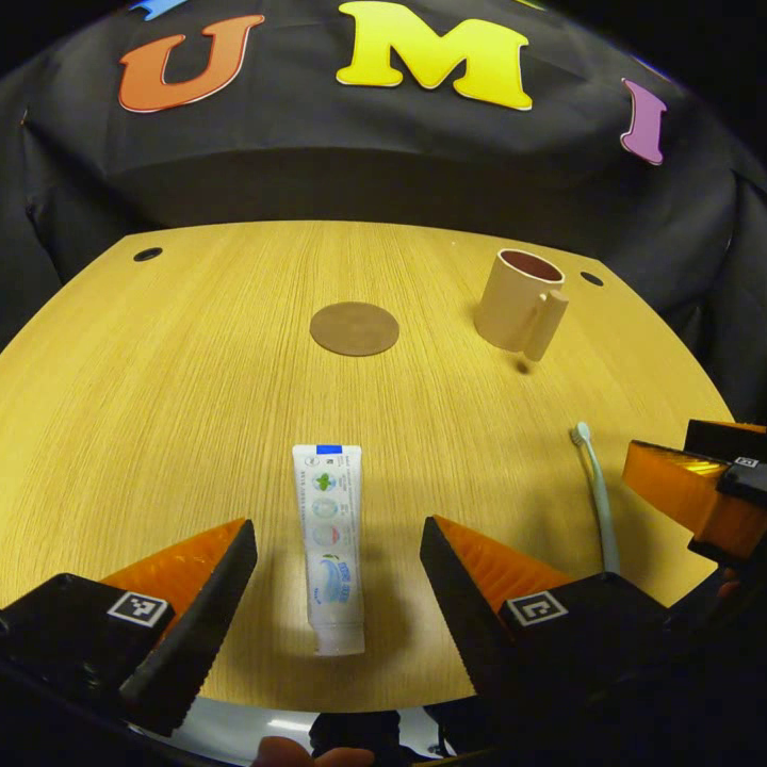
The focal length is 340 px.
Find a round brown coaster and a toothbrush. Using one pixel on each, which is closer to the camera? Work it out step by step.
Round brown coaster: at (354, 328), depth: about 33.6 cm
Toothbrush: at (582, 438), depth: about 23.7 cm
Compare the depths: 23.7 < 33.6
Answer: toothbrush
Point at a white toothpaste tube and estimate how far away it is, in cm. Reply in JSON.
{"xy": [326, 594], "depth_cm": 14.2}
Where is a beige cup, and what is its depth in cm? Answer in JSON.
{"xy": [520, 312], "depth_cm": 28.8}
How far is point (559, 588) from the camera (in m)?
0.069
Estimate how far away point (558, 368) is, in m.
0.310
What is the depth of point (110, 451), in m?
0.224
